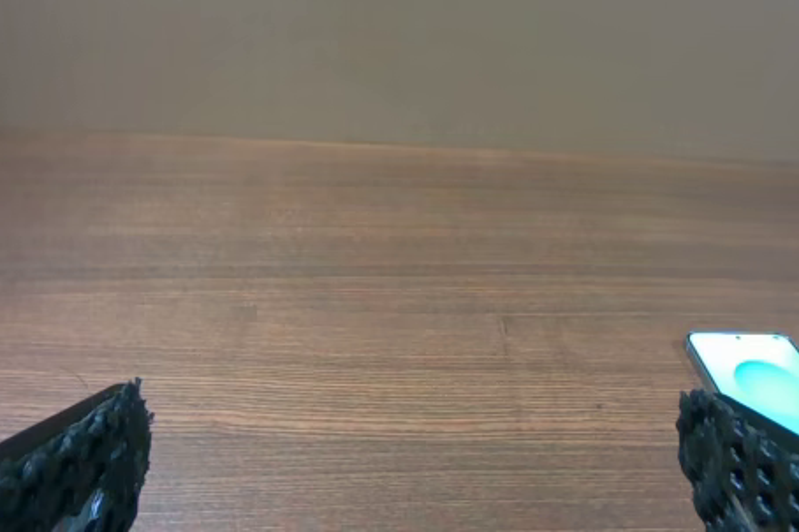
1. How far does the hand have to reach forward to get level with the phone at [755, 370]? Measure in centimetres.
~20.0 centimetres
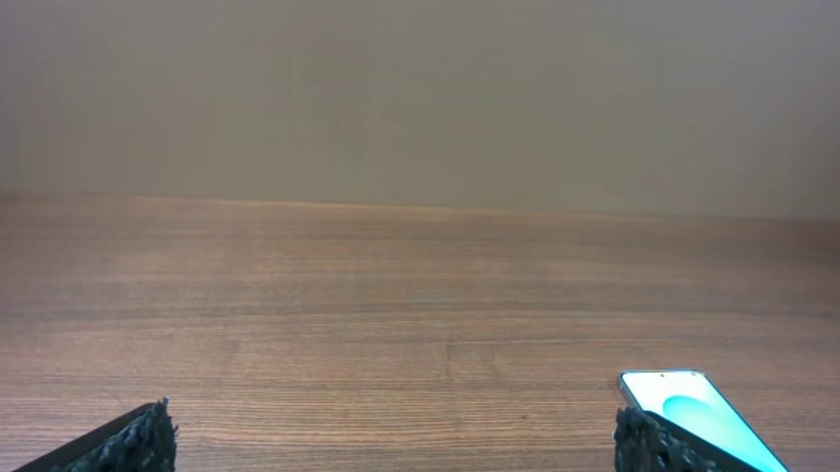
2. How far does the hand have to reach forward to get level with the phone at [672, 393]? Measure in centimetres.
~19.7 centimetres
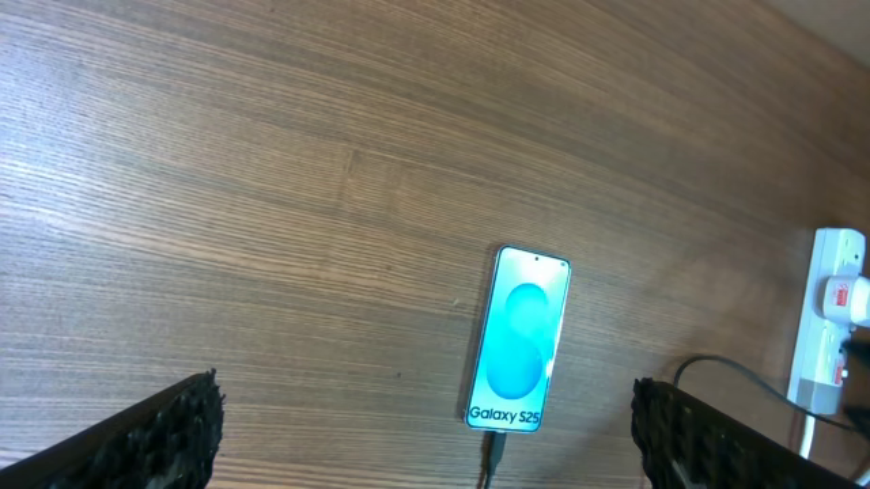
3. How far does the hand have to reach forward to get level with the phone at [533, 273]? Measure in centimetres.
~24.2 centimetres
